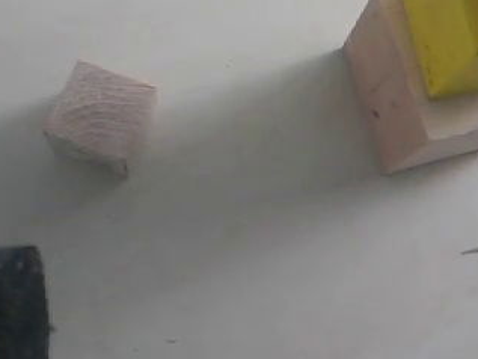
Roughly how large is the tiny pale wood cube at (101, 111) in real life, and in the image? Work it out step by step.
Physical size ≈ 4.3 cm
Edges: (84, 160), (115, 74)
Size in pixels = √((115 - 84)² + (160 - 74)²) = 91 px
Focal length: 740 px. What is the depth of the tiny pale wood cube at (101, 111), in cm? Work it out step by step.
Distance = focal length × physical size / size in pixels = 740 × 4.3 / 91 = 35.0 cm
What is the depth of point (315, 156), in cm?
40.1
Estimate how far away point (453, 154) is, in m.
0.408
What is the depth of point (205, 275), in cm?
37.2
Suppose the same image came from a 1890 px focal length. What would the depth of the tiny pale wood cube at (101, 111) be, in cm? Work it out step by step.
Distance = focal length × physical size / size in pixels = 1890 × 4.3 / 91 = 89.3 cm
